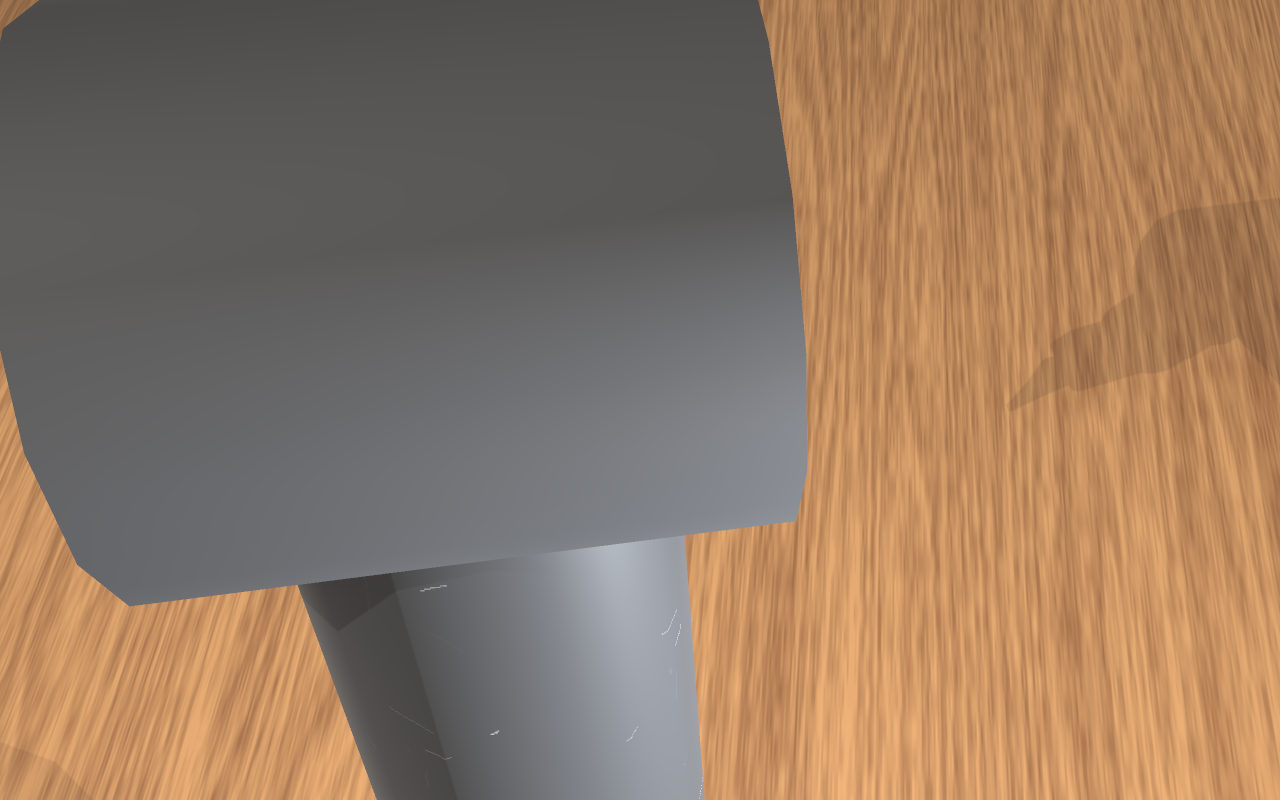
Checking the surface at column 363, row 223 against the surface at column 344, row 701, the farther from the camera turns out to be the surface at column 344, row 701.
Checking the surface at column 926, row 346 against the surface at column 311, row 355, the farther from the camera turns out to be the surface at column 926, row 346.
Checking the surface at column 339, row 115 against the surface at column 226, row 634, the farther from the camera turns out to be the surface at column 226, row 634.
Along the camera's viewing axis, the surface at column 262, row 203 is 8.1 inches out.
